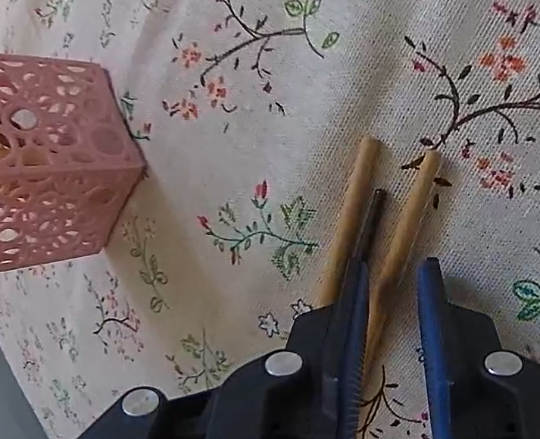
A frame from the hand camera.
The spot at pixel column 217, row 142 and the spot at pixel column 470, row 89: which of them is farther from the lens?
Answer:
the spot at pixel column 217, row 142
The spot at pixel column 284, row 386 and the spot at pixel column 466, row 140: which of them is farther from the lens?
Answer:
the spot at pixel column 466, row 140
Would you say the spot at pixel column 266, row 311 sits under 70 mm away from the camera? Yes or no?
Answer:
no
How far does the camera sit from the spot at pixel column 256, row 331 (millimeters)?
Answer:
~174 mm
Estimate the distance that separates the spot at pixel column 256, row 331 and the spot at pixel column 217, row 142. Answer in millimeters.
Answer:
~71 mm
Depth to the spot at pixel column 197, row 63, please. Answer in millimeters.
Answer:
~169 mm
